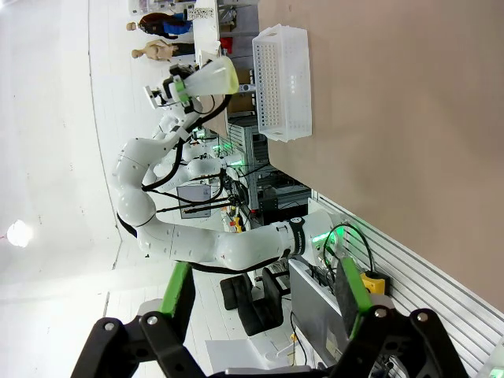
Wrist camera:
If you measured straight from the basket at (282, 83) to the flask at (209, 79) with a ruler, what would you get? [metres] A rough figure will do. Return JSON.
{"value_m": 0.18}
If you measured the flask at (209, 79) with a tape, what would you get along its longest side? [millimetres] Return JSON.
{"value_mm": 132}
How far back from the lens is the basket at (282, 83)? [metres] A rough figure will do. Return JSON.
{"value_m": 0.63}
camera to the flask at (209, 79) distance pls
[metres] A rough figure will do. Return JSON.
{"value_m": 0.67}
